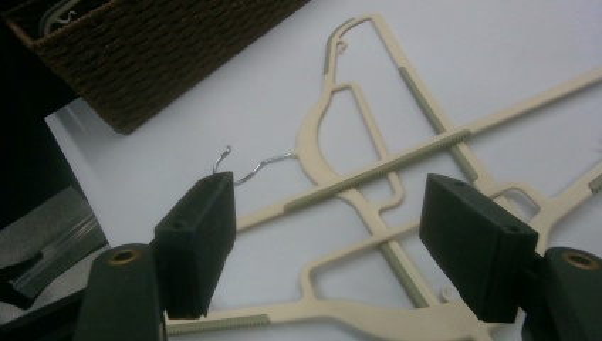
**Question:** What is the distance between the camera and pixel (304, 218)?
**Answer:** 9.1 inches.

**Question:** Pixel (259, 64) and pixel (374, 121): which one is nearer to the camera?
**Answer:** pixel (374, 121)

**Question:** Please tell me whether pixel (469, 294) or pixel (304, 237) is farther from the camera.
**Answer:** Pixel (304, 237) is further away.

**Question:** how far between pixel (374, 121) and pixel (304, 237)
**Answer:** About 4.8 inches.

**Question:** Note to self: check how much farther pixel (40, 270) is from the camera than pixel (129, 63).
**Answer:** By about 30.6 inches.

**Question:** What's the as-the-crow-flies distance from pixel (259, 64) to pixel (40, 270)?
**Answer:** Looks like 49.5 inches.

